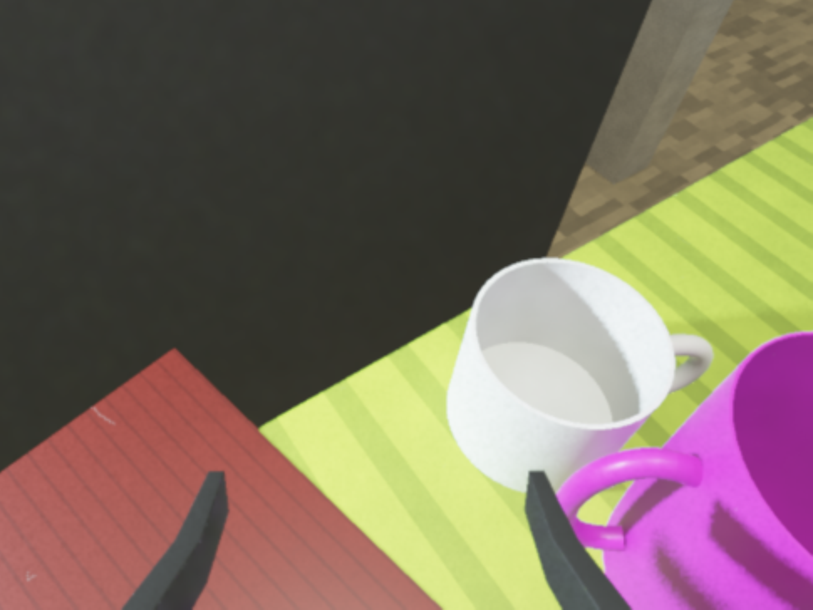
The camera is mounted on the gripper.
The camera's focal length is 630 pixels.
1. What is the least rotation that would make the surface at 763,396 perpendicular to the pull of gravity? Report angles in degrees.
89 deg
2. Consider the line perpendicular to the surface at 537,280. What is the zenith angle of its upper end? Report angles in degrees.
90 deg
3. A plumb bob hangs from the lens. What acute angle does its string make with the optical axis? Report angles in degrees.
37 deg
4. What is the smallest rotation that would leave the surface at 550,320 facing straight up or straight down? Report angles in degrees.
90 deg
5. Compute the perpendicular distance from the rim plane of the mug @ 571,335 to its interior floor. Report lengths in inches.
2.7 in
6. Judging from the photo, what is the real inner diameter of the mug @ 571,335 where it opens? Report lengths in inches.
3.3 in
